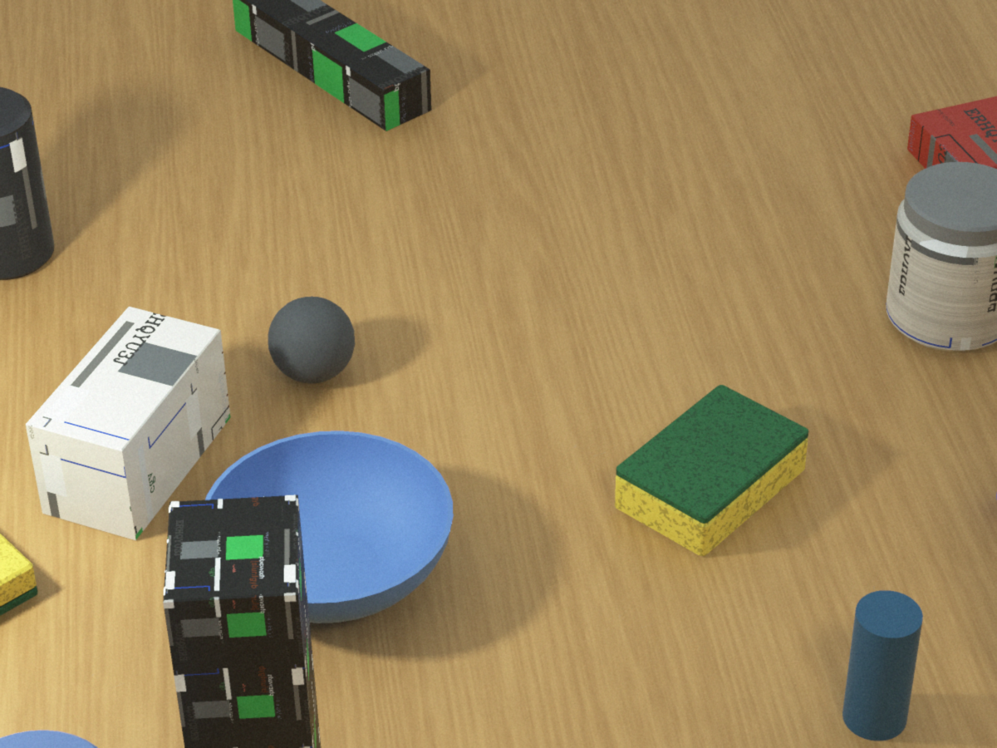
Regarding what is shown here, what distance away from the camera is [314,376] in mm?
1445

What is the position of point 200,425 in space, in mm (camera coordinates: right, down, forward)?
(-186, 32, 1404)

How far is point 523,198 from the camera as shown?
5.356ft

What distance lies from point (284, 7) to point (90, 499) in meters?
0.564

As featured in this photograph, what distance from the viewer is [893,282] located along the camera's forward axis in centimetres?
148.9

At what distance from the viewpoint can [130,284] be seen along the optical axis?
5.107 feet

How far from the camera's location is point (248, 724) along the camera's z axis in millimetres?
1105

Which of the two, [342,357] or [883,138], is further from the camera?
[883,138]

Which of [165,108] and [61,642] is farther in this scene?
[165,108]

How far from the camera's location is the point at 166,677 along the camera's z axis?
1270 mm

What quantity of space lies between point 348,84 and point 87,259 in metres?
0.262

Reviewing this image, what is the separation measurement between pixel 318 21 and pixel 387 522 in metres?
0.548

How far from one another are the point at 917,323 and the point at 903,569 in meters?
0.214

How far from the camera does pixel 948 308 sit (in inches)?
57.52

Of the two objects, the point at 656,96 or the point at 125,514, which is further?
the point at 656,96

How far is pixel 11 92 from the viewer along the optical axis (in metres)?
1.523

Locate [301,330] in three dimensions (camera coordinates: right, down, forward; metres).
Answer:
(-0.126, -0.028, 1.433)
